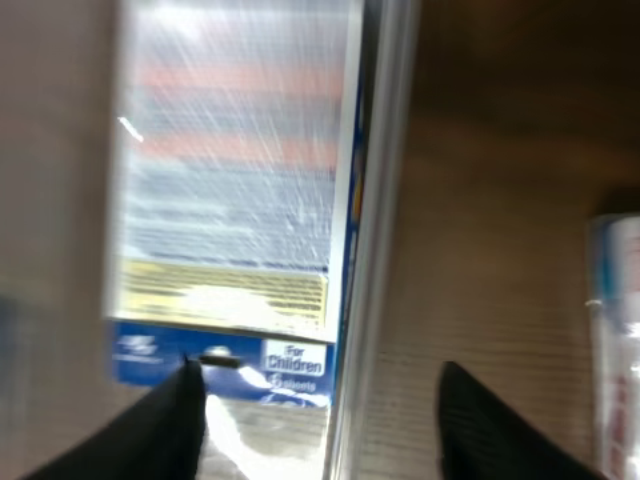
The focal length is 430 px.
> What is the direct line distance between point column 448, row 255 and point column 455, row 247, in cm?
0.5 centimeters
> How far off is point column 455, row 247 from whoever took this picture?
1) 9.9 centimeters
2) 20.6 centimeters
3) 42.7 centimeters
2)
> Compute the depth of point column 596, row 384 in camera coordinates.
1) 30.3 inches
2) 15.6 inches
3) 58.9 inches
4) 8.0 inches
4)
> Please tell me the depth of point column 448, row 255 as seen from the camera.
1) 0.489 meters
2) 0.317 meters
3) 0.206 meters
3)
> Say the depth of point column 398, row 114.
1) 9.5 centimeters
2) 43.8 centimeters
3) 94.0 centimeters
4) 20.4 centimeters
4)
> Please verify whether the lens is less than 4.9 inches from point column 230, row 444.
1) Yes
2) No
2)
